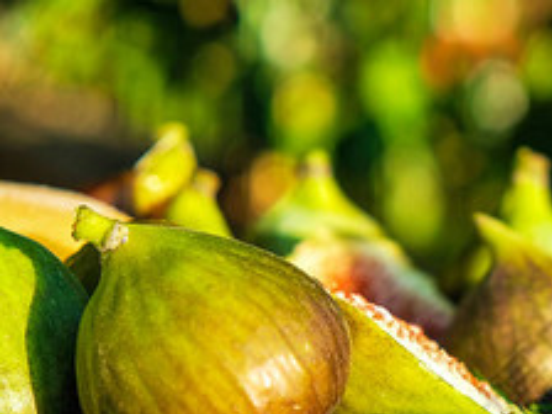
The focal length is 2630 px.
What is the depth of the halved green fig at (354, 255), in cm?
72.0
